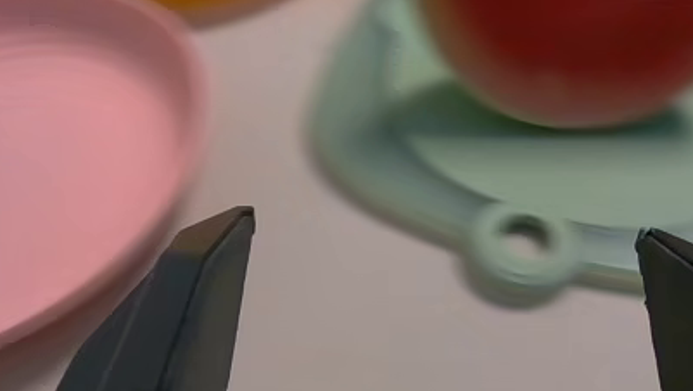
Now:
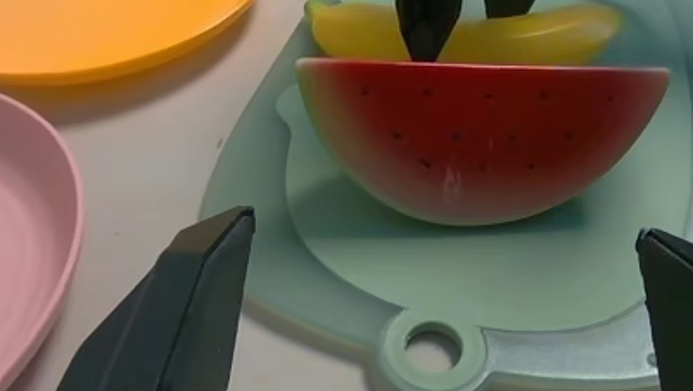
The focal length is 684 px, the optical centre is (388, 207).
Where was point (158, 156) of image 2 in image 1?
[271, 59]
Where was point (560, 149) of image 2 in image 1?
[664, 52]
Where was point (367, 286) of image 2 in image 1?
[464, 180]
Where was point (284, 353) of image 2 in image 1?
[383, 237]
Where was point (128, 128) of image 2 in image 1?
[244, 33]
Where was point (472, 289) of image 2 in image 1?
[566, 188]
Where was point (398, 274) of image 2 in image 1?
[494, 171]
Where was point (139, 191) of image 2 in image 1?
[254, 89]
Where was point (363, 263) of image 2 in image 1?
[461, 160]
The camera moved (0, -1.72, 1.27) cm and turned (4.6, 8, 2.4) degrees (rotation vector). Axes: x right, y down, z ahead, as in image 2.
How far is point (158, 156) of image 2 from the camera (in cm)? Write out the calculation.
Match in image 1: (271, 59)
Lens distortion: small
Corrected for the turn = (271, 59) rotated by (-4.6, -8, -2.4) degrees = (167, 119)
Disparity in y = 119 - 156 = -37 px
Pixels from centre = 119 - 207 = -88 px
Depth = (focal length · move down - pixels from centre · move ahead) / disparity = (684 · (-1.72) - (-88) · 1.27) / (-37) = (-1176.48 - (-111.76)) / (-37) = -1064.72 / (-37) = 28.8 cm
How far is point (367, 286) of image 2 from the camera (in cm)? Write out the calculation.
Match in image 1: (464, 180)
Lens distortion: small
Corrected for the turn = (464, 180) rotated by (-4.6, -8, -2.4) degrees = (368, 234)
Disparity in y = 234 - 286 = -52 px
Pixels from centre = 234 - 207 = 27 px
Depth = (focal length · move down - pixels from centre · move ahead) / disparity = (684 · (-1.72) - 27 · 1.27) / (-52) = (-1176.48 - 34.29) / (-52) = -1210.77 / (-52) = 23.3 cm
